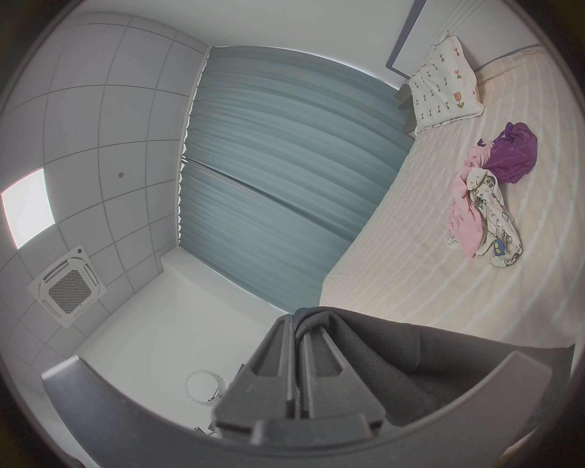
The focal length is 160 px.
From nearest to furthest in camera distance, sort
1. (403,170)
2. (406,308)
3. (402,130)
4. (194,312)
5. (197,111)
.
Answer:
(406,308), (403,170), (402,130), (197,111), (194,312)

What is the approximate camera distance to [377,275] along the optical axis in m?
0.749

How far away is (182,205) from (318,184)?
2.199 meters

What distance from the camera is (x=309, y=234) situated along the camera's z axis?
6.103 ft

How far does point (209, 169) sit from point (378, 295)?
2.234 metres

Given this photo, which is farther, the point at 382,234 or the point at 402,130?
the point at 402,130

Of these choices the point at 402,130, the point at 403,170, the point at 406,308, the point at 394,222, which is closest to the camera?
the point at 406,308

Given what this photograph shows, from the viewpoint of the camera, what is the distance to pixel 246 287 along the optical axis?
8.564 feet

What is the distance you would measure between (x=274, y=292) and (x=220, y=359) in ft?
4.459

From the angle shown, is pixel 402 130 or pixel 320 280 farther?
pixel 320 280

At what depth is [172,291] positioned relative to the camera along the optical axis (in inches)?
91.56

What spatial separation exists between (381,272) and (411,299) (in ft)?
0.939

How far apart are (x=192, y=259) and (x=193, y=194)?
1.263 metres

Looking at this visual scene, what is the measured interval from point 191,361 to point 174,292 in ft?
4.045

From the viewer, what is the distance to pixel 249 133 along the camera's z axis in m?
1.543

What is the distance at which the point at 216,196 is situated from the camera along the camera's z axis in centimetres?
200.2

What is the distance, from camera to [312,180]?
159.1cm

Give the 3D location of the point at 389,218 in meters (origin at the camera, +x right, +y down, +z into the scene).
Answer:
(0.622, -0.097, 0.905)

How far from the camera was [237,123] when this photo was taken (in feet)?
4.987

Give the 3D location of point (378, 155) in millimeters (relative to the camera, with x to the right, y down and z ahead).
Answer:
(835, -755, 1305)

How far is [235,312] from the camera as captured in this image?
7.512ft

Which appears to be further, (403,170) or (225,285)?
(225,285)

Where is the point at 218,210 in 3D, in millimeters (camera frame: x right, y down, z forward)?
(-1043, -328, 2102)
